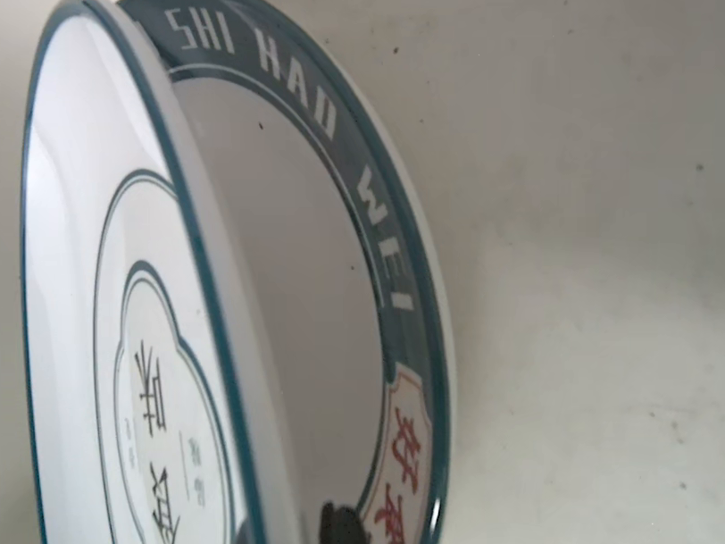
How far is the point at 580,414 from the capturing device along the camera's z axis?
0.141 meters

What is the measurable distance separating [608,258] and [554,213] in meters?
0.014

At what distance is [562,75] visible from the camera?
130mm

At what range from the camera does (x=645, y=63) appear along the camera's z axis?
4.76 inches

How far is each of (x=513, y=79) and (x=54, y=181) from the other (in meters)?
0.135

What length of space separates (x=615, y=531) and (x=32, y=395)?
0.192m

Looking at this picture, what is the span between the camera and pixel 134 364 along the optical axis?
0.162m

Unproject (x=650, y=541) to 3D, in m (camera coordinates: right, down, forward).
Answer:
(0.058, 0.051, 0.137)

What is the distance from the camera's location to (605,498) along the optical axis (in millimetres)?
141

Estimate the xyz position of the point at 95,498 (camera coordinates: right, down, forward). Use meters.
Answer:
(-0.090, 0.070, 0.201)

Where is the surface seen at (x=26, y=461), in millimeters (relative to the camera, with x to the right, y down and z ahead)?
(-153, 79, 265)

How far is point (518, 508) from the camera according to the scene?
0.508 feet

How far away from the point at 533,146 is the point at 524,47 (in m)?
0.021

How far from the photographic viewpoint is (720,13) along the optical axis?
0.112m

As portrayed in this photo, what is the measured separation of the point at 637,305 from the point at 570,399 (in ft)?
0.083

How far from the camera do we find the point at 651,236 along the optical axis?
127 mm

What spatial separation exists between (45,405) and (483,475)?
0.155m

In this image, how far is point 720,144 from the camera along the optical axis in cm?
11.7
